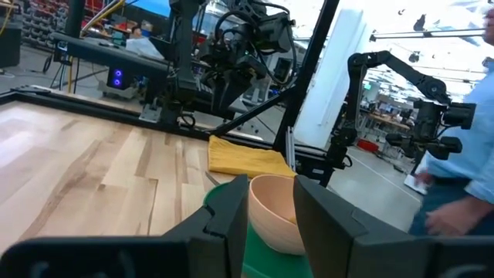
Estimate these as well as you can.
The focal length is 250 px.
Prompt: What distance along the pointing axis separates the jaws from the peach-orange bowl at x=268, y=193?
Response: 10.5 in

